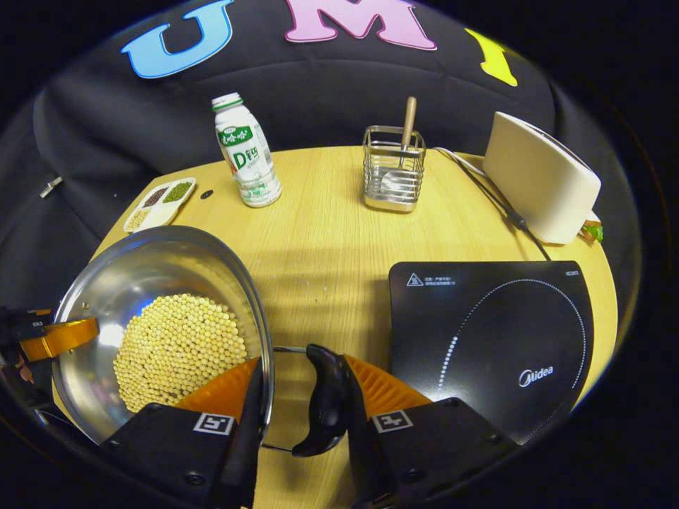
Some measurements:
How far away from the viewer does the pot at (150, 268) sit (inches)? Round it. About 7 in.
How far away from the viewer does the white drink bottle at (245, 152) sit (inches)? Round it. About 10 in.
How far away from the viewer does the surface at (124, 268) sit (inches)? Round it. About 6 in.
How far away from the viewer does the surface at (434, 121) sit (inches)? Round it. About 19 in.
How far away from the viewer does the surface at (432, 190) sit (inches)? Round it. About 13 in.
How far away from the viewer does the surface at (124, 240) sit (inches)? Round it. About 6 in.
